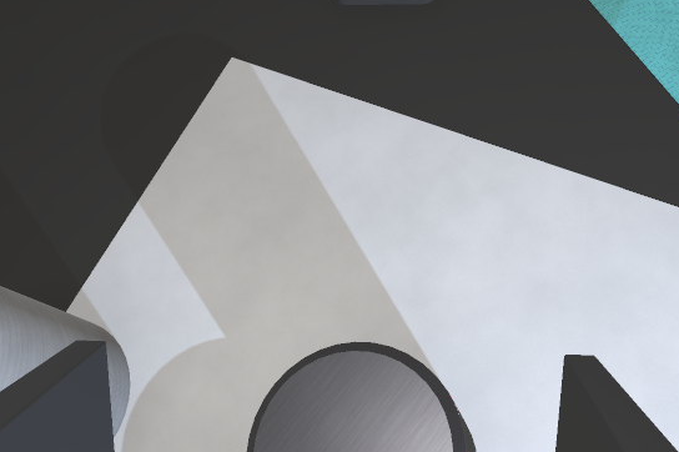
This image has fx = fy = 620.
the spot at pixel <137, 405> L/R of the fingertips	left
fingertips to the can along approach axis (cm)	8.4
gripper advance to level with the spot at pixel <137, 405> (cm)	20.7
